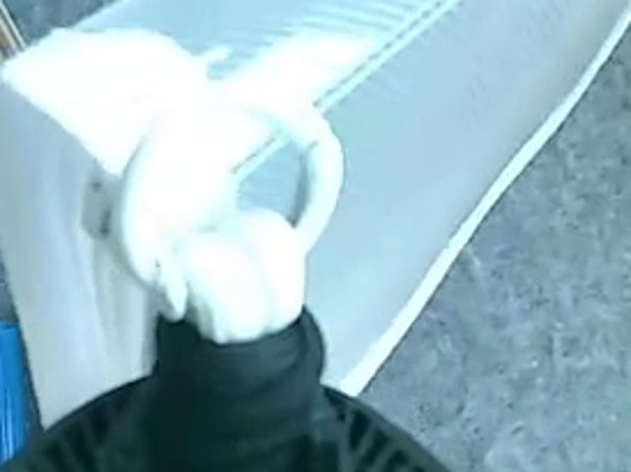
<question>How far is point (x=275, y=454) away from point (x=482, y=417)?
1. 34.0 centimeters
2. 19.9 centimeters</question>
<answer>2. 19.9 centimeters</answer>
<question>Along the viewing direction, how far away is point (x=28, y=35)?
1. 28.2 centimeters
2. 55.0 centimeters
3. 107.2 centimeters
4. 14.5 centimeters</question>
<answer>1. 28.2 centimeters</answer>
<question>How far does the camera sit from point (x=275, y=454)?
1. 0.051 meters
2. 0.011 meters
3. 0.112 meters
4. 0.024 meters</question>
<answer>3. 0.112 meters</answer>
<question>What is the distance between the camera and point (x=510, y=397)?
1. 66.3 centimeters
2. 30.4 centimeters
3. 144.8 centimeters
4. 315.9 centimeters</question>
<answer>2. 30.4 centimeters</answer>
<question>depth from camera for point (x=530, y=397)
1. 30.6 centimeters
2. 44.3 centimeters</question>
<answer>1. 30.6 centimeters</answer>
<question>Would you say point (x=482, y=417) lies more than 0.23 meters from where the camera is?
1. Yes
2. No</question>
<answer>1. Yes</answer>
